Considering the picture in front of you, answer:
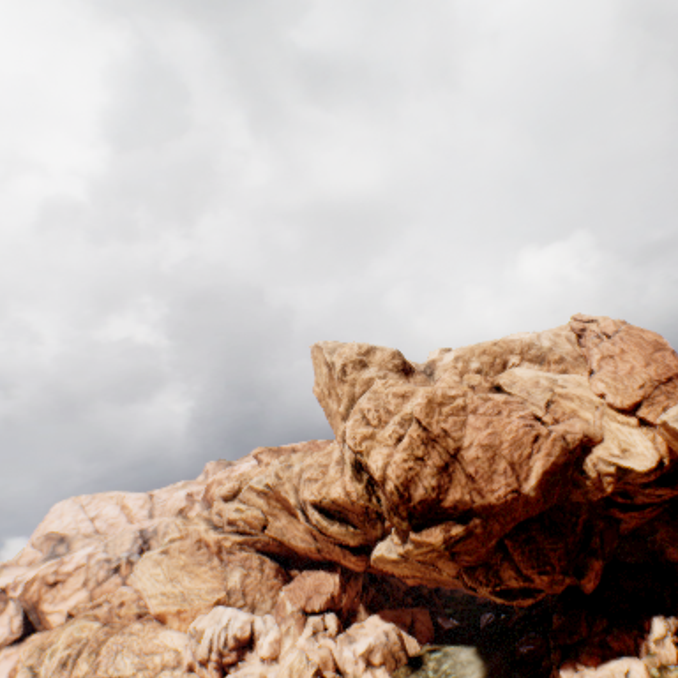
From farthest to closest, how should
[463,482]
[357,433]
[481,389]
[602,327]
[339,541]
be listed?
[339,541]
[602,327]
[481,389]
[357,433]
[463,482]

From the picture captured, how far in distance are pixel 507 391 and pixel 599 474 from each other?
1247cm

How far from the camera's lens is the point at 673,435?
180ft

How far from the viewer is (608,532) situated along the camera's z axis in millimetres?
62733

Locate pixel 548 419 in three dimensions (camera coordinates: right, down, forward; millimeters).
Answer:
(22425, 8524, 59072)

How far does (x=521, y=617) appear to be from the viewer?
81.1 m

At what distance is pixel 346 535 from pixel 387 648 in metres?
15.9

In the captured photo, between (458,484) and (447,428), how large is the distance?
5.45 meters

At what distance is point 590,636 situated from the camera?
213 ft

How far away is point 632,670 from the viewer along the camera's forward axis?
6012cm

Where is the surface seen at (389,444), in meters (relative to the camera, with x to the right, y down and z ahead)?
(5.51, 10.67, 58.79)

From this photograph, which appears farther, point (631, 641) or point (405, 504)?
point (631, 641)

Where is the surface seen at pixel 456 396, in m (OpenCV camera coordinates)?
(12.59, 5.99, 59.01)

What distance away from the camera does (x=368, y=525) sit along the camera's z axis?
7809 cm

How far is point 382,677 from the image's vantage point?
255ft

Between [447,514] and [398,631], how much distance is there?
35.3 meters

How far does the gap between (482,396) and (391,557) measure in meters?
29.2

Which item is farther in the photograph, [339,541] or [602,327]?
[339,541]

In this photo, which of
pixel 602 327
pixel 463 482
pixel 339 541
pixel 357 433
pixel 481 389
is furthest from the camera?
pixel 339 541

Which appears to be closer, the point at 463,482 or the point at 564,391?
the point at 463,482

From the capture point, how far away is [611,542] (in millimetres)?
64627

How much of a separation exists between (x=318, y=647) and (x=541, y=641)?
29.1 m

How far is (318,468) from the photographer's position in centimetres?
8254
